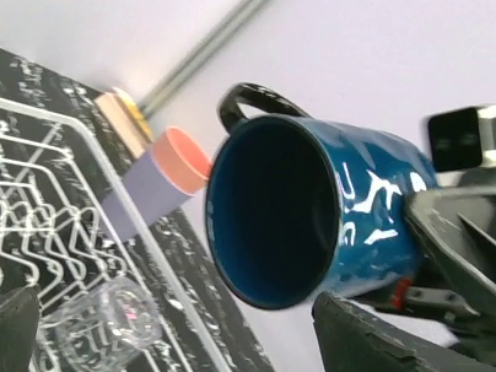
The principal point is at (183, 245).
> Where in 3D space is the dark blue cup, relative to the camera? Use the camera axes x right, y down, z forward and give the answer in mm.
[68, -29, 266]
